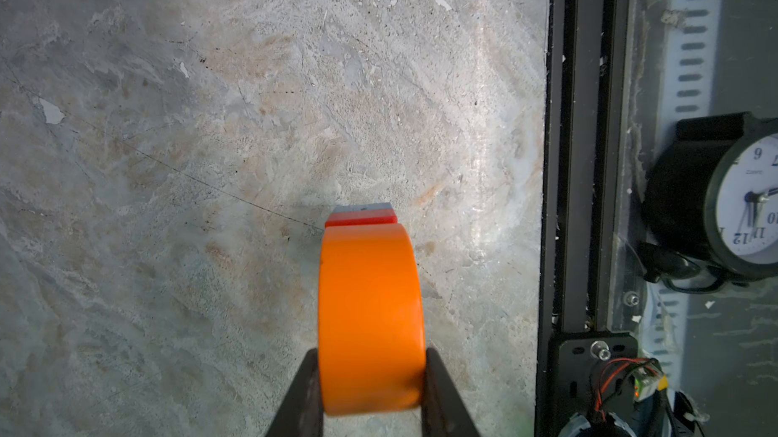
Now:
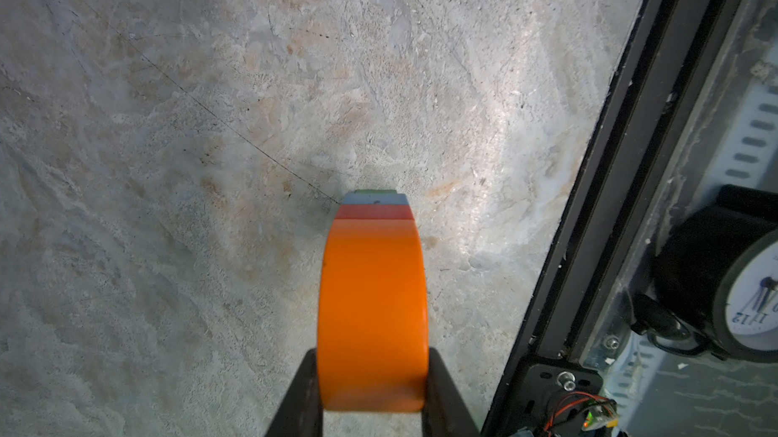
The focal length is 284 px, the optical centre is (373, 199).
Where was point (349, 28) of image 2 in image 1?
[309, 80]
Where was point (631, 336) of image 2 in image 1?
[648, 286]
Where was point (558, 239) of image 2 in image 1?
[547, 212]
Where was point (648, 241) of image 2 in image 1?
[629, 191]
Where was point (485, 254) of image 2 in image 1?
[483, 244]
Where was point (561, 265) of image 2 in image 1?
[557, 236]
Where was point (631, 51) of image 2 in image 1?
[554, 33]
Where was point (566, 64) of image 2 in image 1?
[502, 58]
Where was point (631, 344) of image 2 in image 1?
[651, 296]
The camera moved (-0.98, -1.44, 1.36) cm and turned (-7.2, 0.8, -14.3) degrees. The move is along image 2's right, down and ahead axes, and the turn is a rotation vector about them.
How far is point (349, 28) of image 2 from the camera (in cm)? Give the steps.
Match in image 1: (309, 80)
Lens distortion: small, but non-square pixels can throw off triangulation
Depth by eye ≈ 19.4 cm
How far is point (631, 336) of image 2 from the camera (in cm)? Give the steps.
Match in image 1: (648, 286)
Lens distortion: small, but non-square pixels can throw off triangulation
Depth by eye ≈ 24.6 cm
